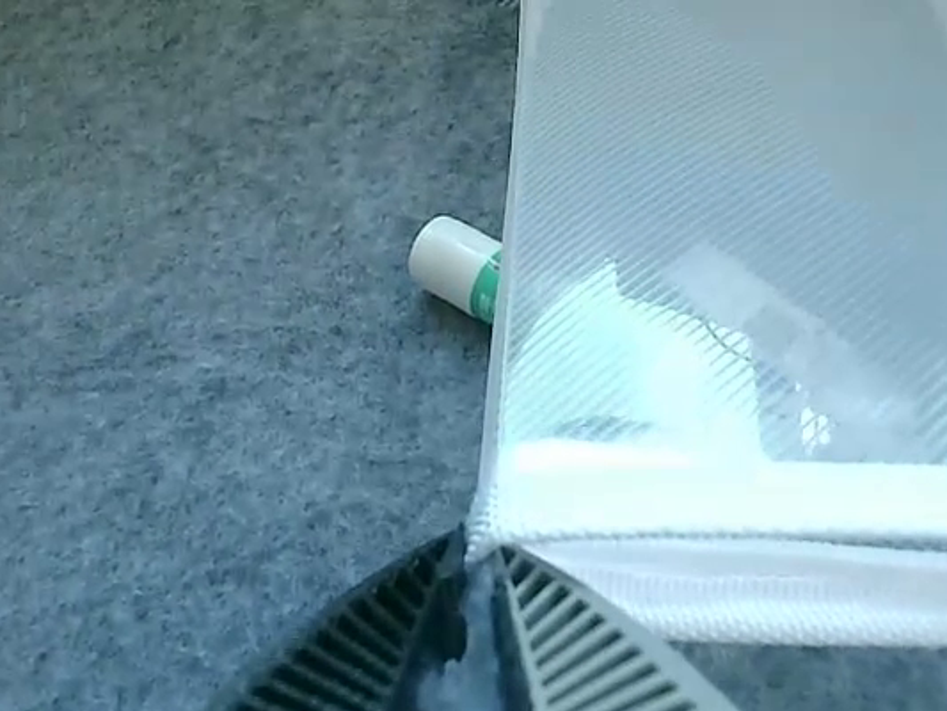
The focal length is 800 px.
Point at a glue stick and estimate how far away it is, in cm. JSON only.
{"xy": [452, 262], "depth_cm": 22.5}
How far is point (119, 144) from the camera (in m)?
0.29
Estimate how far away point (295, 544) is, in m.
0.20
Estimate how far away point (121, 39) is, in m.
0.32
